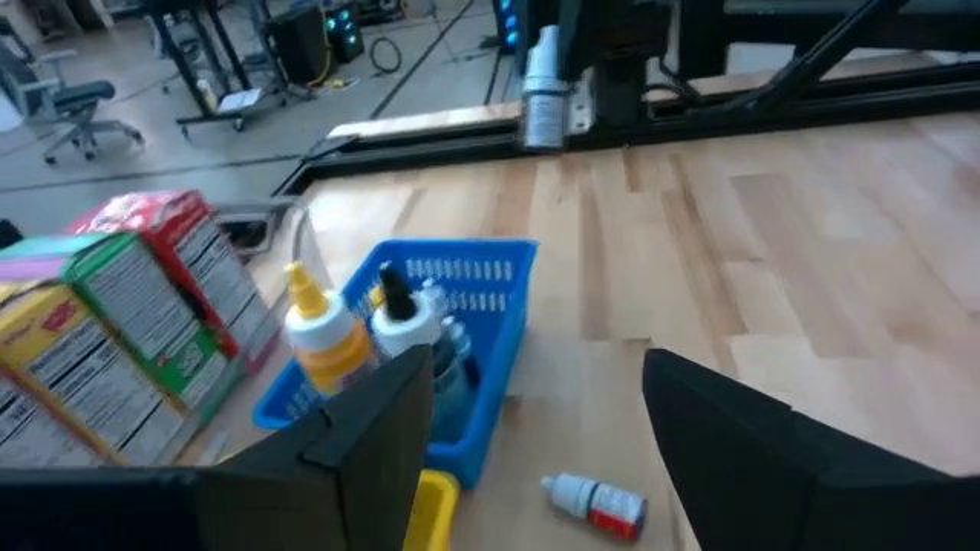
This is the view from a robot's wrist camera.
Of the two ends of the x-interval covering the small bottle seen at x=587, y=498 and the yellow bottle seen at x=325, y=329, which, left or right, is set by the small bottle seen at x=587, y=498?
right
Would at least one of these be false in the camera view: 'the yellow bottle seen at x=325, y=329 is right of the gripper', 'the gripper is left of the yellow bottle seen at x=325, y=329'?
yes
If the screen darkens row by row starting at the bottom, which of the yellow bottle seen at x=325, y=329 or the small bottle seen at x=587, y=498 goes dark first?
the small bottle
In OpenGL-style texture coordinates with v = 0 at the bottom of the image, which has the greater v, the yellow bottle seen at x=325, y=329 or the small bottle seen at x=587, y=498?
the yellow bottle
